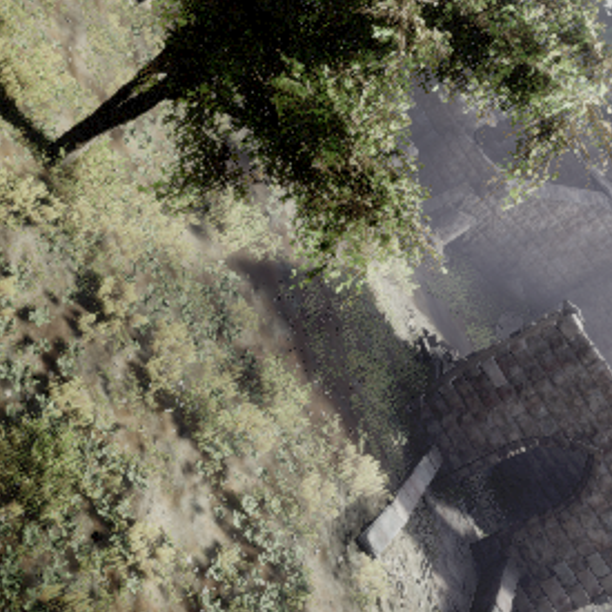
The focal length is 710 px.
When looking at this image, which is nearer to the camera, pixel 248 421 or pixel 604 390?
pixel 248 421

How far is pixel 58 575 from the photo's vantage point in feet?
28.2

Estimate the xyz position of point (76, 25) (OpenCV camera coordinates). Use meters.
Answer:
(-4.98, -6.09, 14.59)

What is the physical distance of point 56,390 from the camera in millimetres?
9901

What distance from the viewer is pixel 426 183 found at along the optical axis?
32.9 m

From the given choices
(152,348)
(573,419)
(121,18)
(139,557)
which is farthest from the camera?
(573,419)

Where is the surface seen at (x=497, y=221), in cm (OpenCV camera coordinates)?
(829, -386, 3210)

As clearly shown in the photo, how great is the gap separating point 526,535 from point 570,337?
501cm

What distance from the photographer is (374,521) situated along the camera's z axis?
45.7ft

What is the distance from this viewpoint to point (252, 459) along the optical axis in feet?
41.8

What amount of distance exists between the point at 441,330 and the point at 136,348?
17.2m

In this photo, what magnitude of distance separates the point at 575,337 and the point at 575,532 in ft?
15.4

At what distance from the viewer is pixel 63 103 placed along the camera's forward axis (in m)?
13.0

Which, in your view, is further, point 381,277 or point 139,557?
point 381,277

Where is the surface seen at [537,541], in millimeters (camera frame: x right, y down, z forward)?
(5548, 5671, 18523)

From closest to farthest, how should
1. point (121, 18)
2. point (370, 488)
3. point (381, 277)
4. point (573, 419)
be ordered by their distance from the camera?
1. point (370, 488)
2. point (121, 18)
3. point (573, 419)
4. point (381, 277)

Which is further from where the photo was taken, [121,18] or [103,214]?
[121,18]

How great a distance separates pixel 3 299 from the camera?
9601mm

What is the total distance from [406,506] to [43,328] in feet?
28.0

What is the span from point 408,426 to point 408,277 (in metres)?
8.86

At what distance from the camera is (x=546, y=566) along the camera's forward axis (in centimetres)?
1851

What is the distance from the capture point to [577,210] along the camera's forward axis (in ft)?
107

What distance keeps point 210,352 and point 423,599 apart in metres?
6.63
